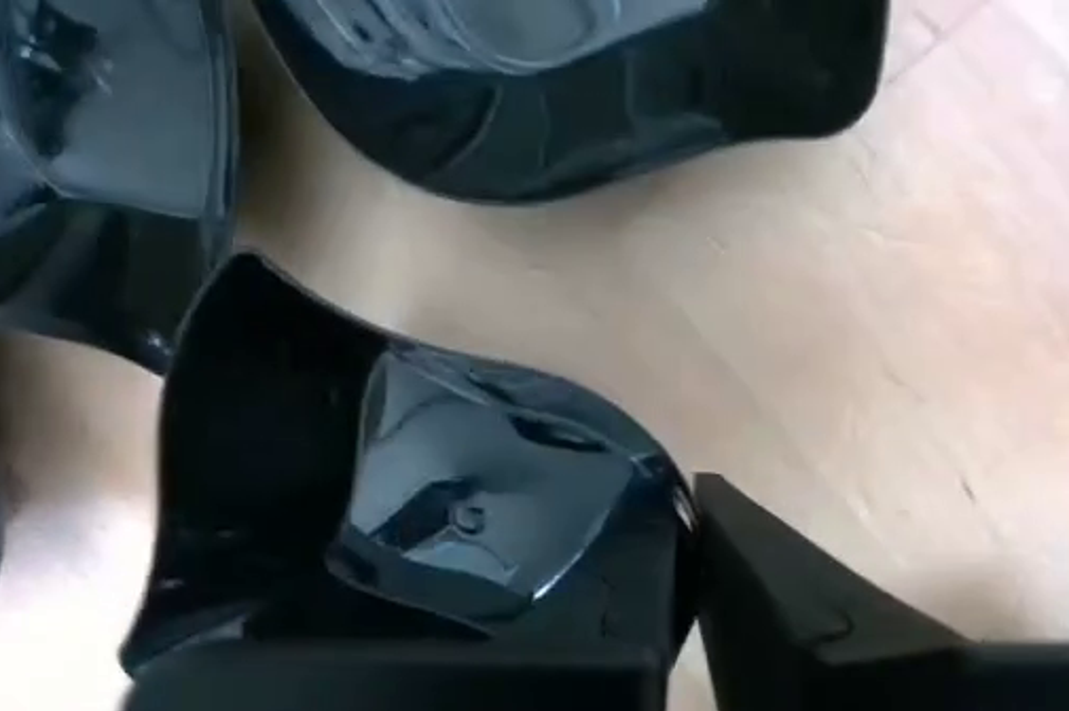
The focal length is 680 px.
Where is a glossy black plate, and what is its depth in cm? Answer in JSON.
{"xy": [513, 98], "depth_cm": 9.8}
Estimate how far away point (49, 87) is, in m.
0.114
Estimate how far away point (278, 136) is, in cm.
12.6
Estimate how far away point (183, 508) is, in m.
0.113
